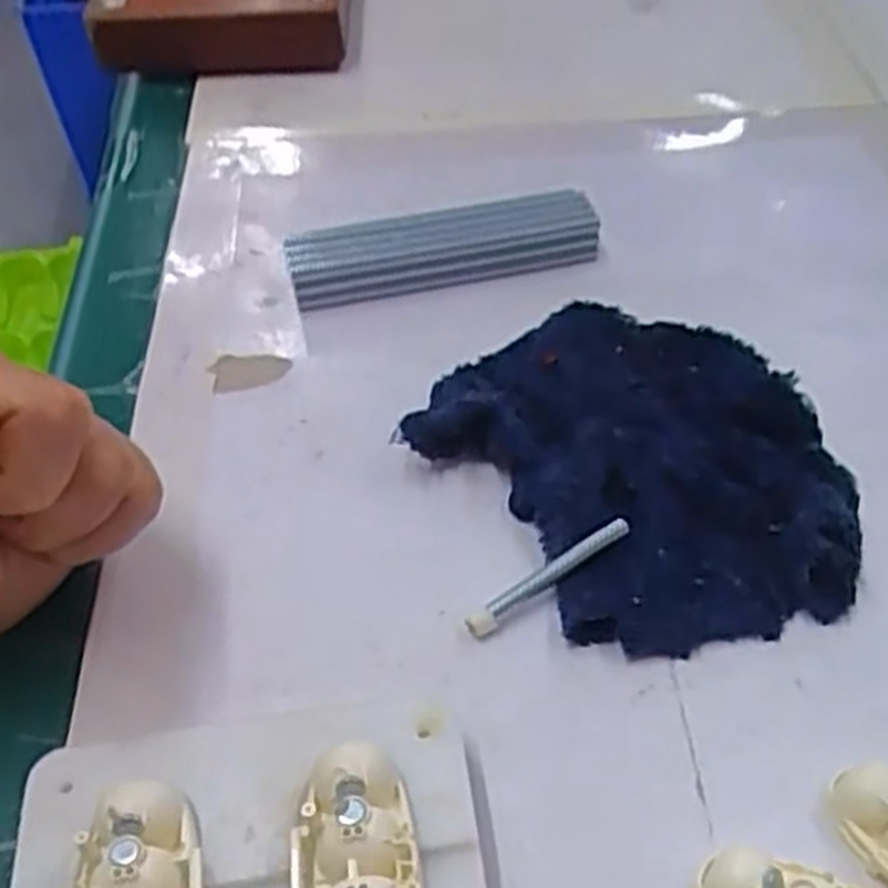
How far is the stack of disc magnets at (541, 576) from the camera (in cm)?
29.6
